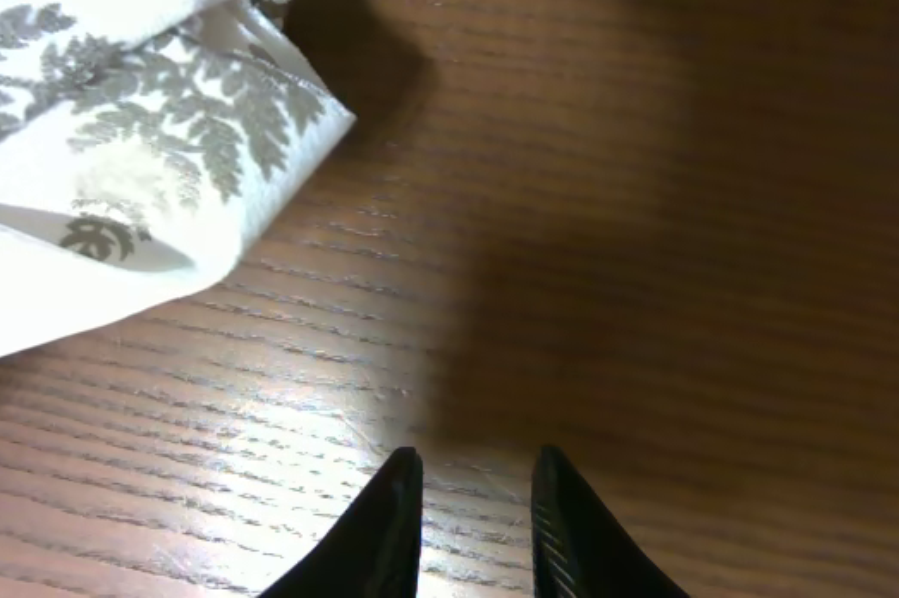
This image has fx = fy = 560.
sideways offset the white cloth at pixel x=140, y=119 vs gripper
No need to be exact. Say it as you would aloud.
left: two inches
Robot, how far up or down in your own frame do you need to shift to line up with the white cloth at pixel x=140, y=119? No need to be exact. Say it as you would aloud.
up: two inches
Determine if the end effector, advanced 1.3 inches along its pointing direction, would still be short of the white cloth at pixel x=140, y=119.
no
